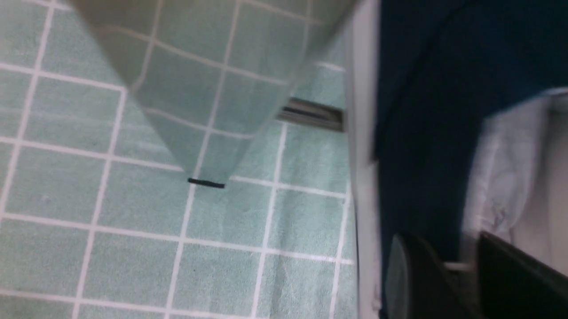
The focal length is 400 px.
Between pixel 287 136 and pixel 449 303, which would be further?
pixel 287 136

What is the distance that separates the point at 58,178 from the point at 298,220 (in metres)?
0.14

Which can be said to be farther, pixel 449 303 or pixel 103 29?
pixel 103 29

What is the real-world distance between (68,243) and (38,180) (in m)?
0.04

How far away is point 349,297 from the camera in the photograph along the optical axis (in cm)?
24.3

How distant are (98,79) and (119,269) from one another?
0.354ft

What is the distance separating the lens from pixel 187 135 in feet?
0.77

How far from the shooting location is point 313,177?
24.6 cm

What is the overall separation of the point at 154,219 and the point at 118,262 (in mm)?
30

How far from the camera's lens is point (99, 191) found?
224 mm

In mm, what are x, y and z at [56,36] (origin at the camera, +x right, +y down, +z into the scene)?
(-130, -73, 228)

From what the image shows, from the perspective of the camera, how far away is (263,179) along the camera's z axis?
9.48 inches

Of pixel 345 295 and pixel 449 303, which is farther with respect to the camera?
pixel 345 295

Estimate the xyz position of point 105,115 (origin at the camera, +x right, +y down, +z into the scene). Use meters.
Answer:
(-0.103, -0.028, 0.229)

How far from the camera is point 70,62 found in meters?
0.23

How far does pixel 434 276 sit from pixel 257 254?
0.513ft

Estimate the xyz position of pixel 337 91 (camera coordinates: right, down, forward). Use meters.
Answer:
(0.032, -0.046, 0.254)

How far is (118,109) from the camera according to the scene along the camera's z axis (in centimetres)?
23.0

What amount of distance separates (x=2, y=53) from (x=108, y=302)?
0.492 feet

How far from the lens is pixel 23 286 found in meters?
0.21

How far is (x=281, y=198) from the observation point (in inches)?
9.52
